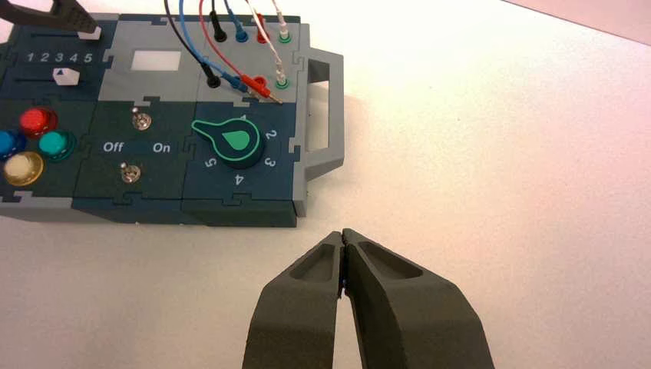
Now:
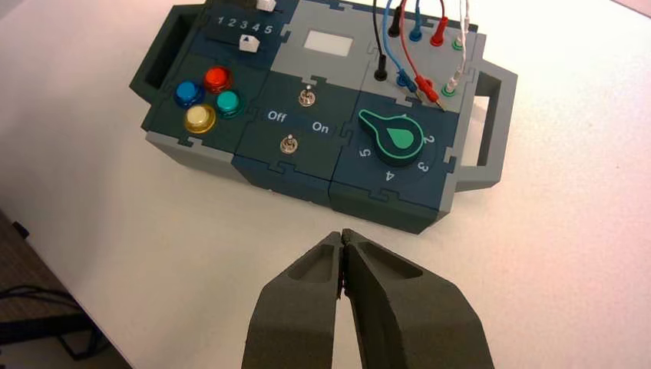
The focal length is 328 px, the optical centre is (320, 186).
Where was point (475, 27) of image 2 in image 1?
[297, 18]
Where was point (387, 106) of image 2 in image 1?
[225, 111]
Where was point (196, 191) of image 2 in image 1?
[59, 246]
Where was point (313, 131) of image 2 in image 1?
[155, 153]
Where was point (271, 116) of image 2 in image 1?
[107, 148]
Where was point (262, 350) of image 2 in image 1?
on the gripper
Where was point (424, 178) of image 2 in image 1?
[273, 173]
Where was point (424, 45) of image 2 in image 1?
[252, 44]
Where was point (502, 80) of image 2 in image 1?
[329, 63]
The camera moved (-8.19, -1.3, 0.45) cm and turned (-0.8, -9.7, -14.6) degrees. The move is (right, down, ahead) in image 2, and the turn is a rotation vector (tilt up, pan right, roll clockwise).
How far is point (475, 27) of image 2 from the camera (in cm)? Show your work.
Same point in image 1: (297, 18)
Lens distortion: small
Corrected for the turn = (297, 18) rotated by (0.8, 9.7, 14.6) degrees = (397, 17)
Parallax in x = 397 − 475 = -78 px
Pixels from centre = 397 − 320 = 77 px
Depth = (focal length × move right − pixels from centre × move ahead) / parallax = (328 × (-8.19) − 77 × 0.45) / (-78) = (-2686.32 − 34.65) / (-78) = -2720.97 / (-78) = 34.9 cm
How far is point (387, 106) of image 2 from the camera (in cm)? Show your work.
Same point in image 1: (225, 111)
Lens distortion: small
Corrected for the turn = (225, 111) rotated by (0.8, 9.7, 14.6) degrees = (304, 94)
Parallax in x = 304 − 387 = -83 px
Pixels from centre = 304 − 320 = -16 px
Depth = (focal length × move right − pixels from centre × move ahead) / parallax = (328 × (-8.19) − (-16) × 0.45) / (-83) = (-2686.32 − (-7.2)) / (-83) = -2679.12 / (-83) = 32.3 cm
